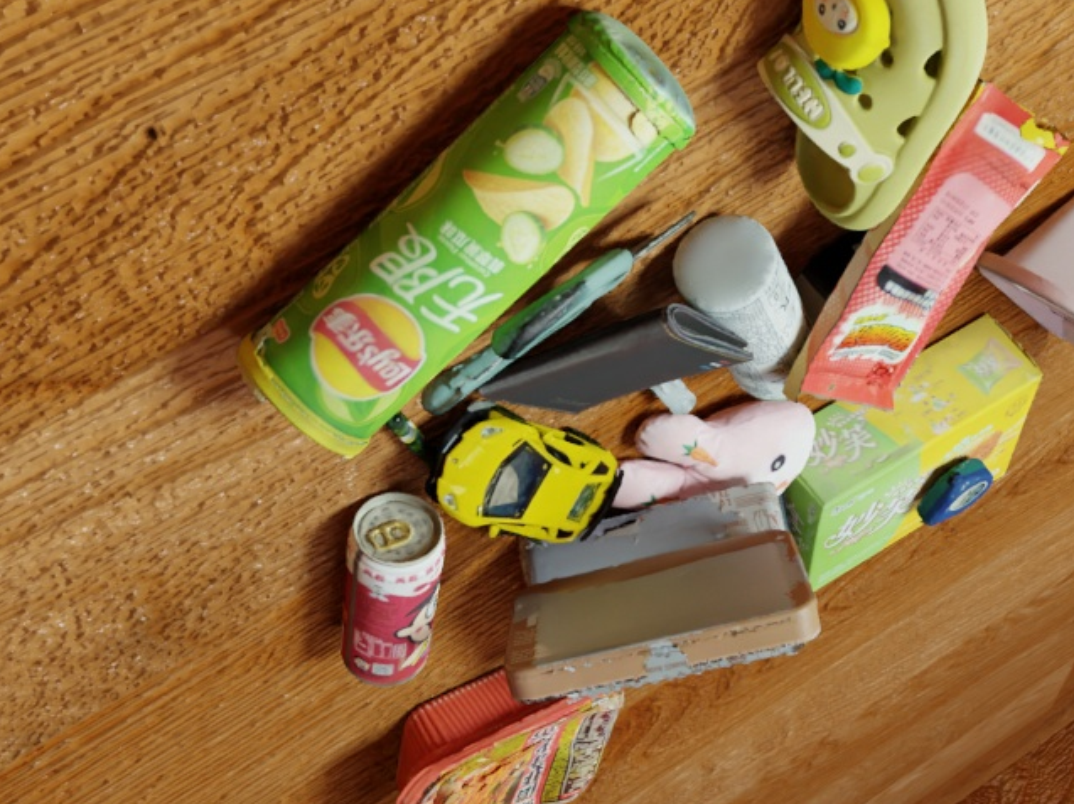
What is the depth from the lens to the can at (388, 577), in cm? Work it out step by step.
Opposite edges: (400, 492), (384, 685)
Real size across the line of sight ≈ 11.2 cm
Size in pixels = sqrt((400 - 384)^2 + (685 - 492)^2) = 194 px
Focal length ≈ 1550 px
Depth = focal length * real size / size in pixels = 1550 * 11.2 / 194 = 89.5 cm
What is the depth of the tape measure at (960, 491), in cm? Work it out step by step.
Opposite edges: (917, 513), (988, 466)
Real size across the line of sight ≈ 6.4 cm
Size in pixels = sqrt((988 - 917)^2 + (513 - 466)^2) = 85 px
Depth = focal length * real size / size in pixels = 1550 * 6.4 / 85 = 116.7 cm
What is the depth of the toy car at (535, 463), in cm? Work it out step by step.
Opposite edges: (435, 452), (607, 509)
Real size across the line of sight ≈ 10.3 cm
Size in pixels = sqrt((607 - 435)^2 + (509 - 452)^2) = 181 px
Depth = focal length * real size / size in pixels = 1550 * 10.3 / 181 = 88.2 cm
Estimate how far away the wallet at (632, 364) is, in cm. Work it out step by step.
Opposite edges: (483, 399), (725, 328)
Real size across the line of sight ≈ 13.7 cm
Size in pixels = sqrt((725 - 483)^2 + (399 - 328)^2) = 252 px
Depth = focal length * real size / size in pixels = 1550 * 13.7 / 252 = 84.3 cm
